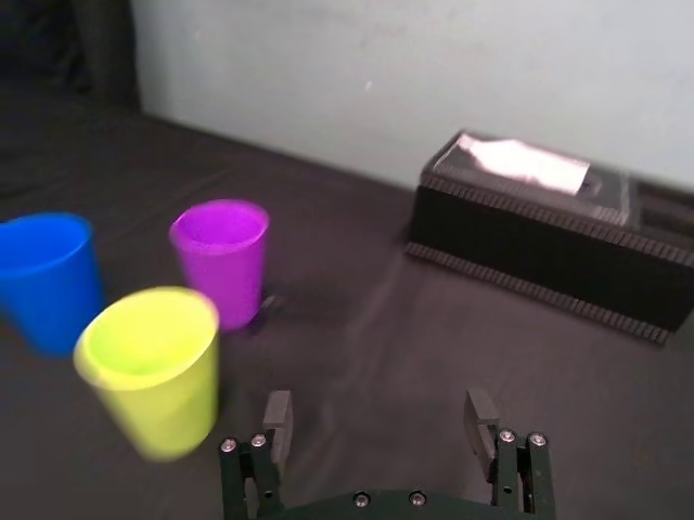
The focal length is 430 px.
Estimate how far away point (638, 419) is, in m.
0.298
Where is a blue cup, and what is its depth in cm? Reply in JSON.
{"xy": [47, 278], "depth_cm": 25.8}
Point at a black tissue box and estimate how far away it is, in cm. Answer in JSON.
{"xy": [542, 233], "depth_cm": 35.5}
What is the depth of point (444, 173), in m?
0.370
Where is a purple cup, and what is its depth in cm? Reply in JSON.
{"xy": [222, 261], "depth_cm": 28.1}
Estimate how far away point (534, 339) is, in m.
0.354
